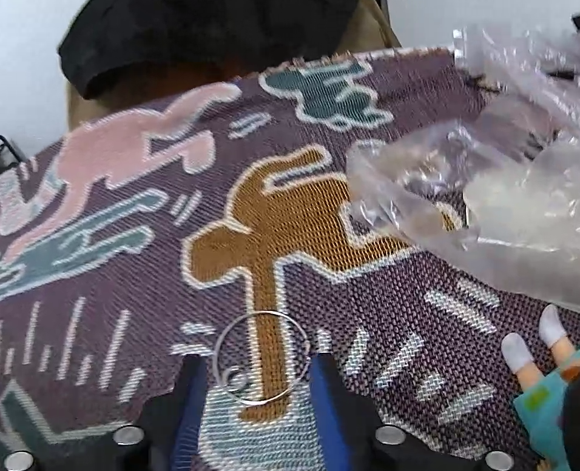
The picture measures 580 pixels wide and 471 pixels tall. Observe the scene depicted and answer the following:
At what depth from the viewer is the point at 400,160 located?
0.664ft

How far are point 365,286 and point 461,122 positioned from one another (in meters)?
0.120

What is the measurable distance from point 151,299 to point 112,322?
0.099ft

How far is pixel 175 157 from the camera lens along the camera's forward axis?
31.6cm

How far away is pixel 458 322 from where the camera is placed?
0.559 ft

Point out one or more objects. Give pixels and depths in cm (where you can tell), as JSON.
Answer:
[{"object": "thin wire hoop bracelet", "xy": [256, 357]}, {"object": "patterned woven cloth", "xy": [431, 357], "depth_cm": 16.2}]

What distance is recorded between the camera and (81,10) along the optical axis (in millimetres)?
477

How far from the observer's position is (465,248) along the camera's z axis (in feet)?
0.441

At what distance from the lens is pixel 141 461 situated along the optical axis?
6.4cm

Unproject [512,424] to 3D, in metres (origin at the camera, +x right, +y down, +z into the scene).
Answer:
(0.103, 0.081, 0.131)

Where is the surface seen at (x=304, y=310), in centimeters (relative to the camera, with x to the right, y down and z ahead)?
(0.8, 3.9, 19.3)

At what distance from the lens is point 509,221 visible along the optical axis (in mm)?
121

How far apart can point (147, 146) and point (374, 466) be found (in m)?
0.340

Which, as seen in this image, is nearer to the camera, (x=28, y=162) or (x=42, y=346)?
(x=42, y=346)

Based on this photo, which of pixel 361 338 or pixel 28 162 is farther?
pixel 28 162

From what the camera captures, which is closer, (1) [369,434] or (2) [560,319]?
(1) [369,434]

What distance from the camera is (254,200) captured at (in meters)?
0.253

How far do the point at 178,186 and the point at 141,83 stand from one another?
325 mm
